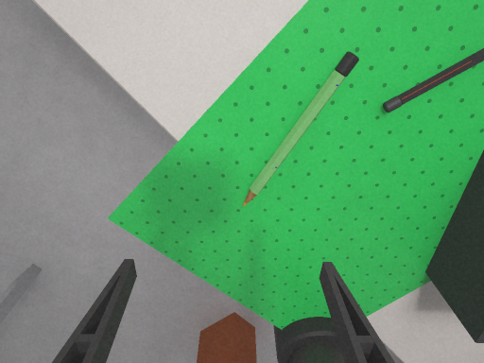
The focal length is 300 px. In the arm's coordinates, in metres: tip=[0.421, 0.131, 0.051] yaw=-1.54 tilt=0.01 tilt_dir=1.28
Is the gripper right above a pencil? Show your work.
Pencil: pixel (303, 123)
Going straight down, the gripper lands at: (234, 129)
Gap right in the picture ≈ 0.049 m
Gap up in the picture ≈ 0.009 m
Picture right, in the arm's axes = (cos(yaw), sin(yaw)) = (cos(-1.54), sin(-1.54)) = (0.031, -1.000)
Picture up, in the arm's axes = (-sin(yaw), cos(yaw)) = (1.000, 0.031)
Move = gap right × picture right + gap up × picture up = 0.049 × (0.031, -1.000) + 0.009 × (1.000, 0.031) = (0.011, -0.049) m
New position = tip + move = (0.421, 0.131) + (0.011, -0.049) = (0.432, 0.082) m
Distance to move = √(0.011² + (-0.049)²) = 0.050 m
Lined up (within 0.02 m)? 0.050 ≥ 0.02, so no
